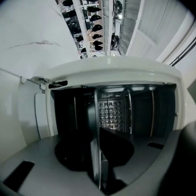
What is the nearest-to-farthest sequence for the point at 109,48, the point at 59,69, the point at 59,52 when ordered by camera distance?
1. the point at 59,69
2. the point at 59,52
3. the point at 109,48

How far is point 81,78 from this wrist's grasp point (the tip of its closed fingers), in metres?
0.091

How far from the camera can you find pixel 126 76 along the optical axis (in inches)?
2.73

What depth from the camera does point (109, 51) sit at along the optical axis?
3.320ft

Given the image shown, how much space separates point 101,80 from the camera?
0.232ft

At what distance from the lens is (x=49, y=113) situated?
5.8 centimetres

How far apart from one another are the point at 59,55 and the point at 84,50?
194.2 centimetres

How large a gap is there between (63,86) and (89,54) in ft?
4.524

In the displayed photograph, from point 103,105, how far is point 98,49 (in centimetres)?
188.3

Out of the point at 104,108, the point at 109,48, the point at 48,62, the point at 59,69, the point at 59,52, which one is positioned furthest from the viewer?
the point at 109,48

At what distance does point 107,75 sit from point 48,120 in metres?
0.095

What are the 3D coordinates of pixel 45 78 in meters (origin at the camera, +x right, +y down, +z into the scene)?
(-0.075, -0.029, 0.063)

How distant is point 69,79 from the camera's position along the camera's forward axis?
0.224ft

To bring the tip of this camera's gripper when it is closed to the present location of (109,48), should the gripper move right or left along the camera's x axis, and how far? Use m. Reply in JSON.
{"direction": "right", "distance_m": 0.257}

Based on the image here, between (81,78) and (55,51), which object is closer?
(81,78)

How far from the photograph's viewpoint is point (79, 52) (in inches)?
57.27

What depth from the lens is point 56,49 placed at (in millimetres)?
103

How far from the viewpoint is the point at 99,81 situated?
71 millimetres

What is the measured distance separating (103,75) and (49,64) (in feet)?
0.379

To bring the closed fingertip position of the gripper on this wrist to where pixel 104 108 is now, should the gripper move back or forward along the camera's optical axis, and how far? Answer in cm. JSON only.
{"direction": "forward", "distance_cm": 14.8}

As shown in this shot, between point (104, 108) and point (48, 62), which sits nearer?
point (48, 62)

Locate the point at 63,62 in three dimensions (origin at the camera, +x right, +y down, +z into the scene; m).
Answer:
(-0.103, -0.111, 0.144)

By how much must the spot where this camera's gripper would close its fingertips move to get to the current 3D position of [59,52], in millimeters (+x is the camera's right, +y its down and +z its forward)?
(-101, -185, 7)

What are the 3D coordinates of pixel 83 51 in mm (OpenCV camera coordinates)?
(-425, -1468, 1482)

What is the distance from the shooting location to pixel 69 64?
0.052 metres

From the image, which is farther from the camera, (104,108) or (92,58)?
(104,108)

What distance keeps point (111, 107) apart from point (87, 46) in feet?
4.150
